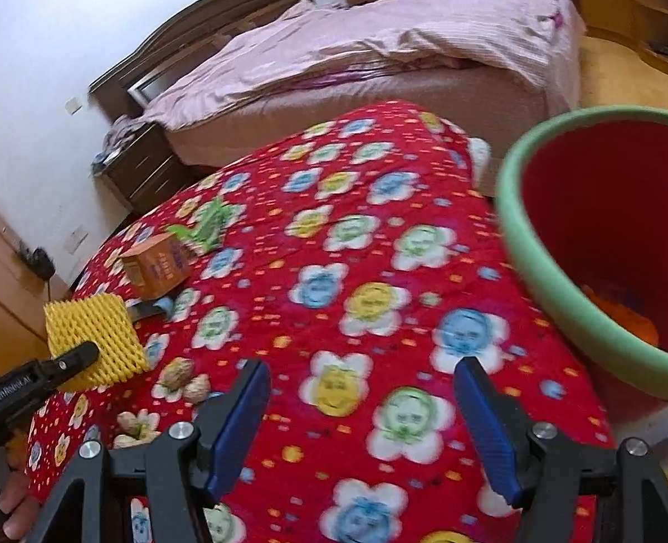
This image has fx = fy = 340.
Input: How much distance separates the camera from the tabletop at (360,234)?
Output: I'd say 24.6 centimetres.
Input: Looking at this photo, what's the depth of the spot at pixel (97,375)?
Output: That's 21.2 centimetres.
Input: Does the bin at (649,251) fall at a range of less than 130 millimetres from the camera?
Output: No
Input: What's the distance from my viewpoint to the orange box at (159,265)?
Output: The orange box at (159,265) sits about 27.2 centimetres away.
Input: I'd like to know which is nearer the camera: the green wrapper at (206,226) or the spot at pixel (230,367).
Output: The spot at pixel (230,367), by the look of it.
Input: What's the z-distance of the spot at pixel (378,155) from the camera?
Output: 30.6 centimetres or so.
